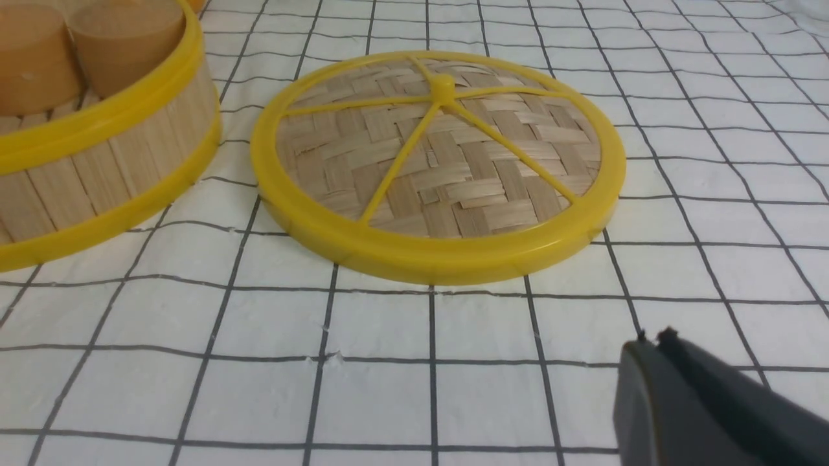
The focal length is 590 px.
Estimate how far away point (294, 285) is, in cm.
28.5
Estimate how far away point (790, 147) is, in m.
0.385
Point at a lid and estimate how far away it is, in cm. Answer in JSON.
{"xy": [440, 161], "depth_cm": 31.2}
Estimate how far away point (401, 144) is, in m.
0.322
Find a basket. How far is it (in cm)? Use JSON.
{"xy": [97, 161], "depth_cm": 28.0}
